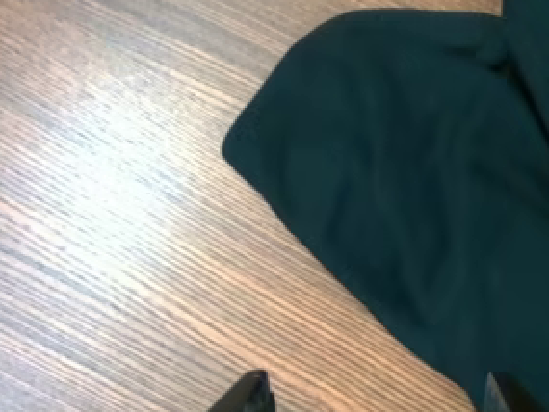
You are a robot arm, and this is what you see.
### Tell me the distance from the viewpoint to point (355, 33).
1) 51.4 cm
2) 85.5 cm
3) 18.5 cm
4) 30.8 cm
4

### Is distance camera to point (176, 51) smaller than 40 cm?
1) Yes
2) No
1

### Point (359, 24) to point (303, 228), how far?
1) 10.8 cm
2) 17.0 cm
1

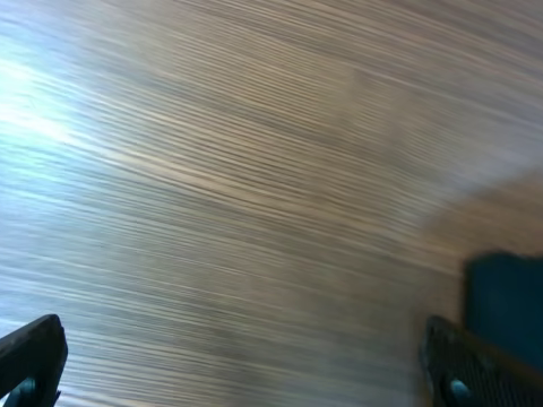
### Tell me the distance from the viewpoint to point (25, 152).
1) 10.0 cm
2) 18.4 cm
2

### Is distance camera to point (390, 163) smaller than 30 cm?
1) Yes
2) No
1

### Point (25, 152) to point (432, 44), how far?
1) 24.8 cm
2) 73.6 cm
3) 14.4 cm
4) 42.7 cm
1

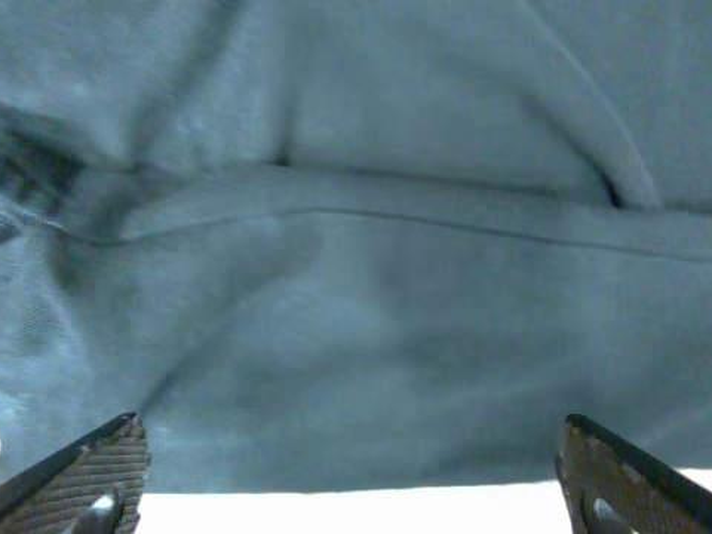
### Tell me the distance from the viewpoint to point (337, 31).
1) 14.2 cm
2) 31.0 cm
1

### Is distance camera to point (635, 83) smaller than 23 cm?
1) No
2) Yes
2

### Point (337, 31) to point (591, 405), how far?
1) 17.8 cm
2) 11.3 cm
1

